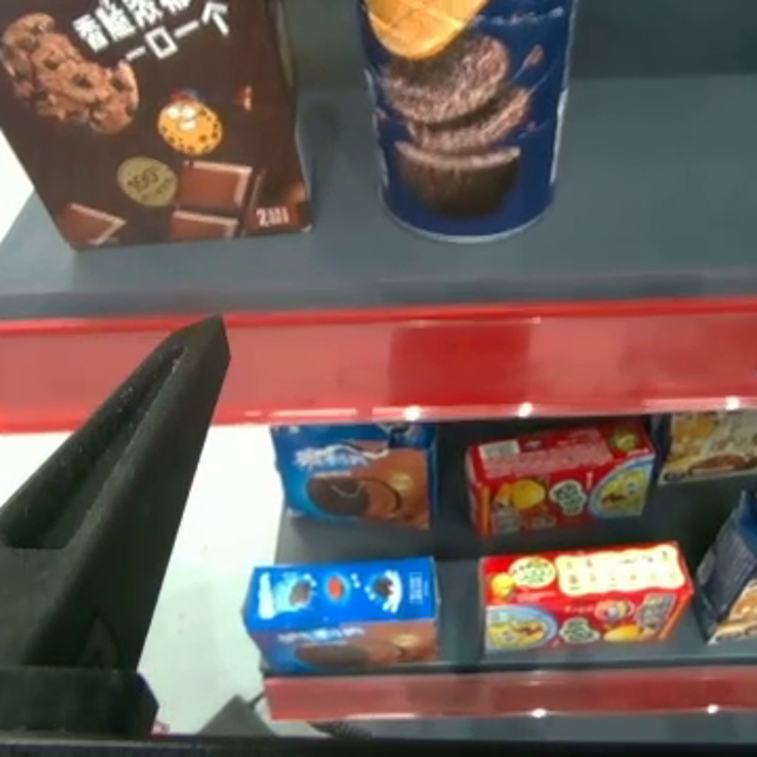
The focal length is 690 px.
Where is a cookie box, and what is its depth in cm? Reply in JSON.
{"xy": [581, 598], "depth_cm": 46.8}
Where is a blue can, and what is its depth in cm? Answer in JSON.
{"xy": [465, 64], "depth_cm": 18.9}
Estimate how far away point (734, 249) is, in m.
0.230
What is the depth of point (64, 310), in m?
0.230
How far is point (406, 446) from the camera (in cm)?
52.4
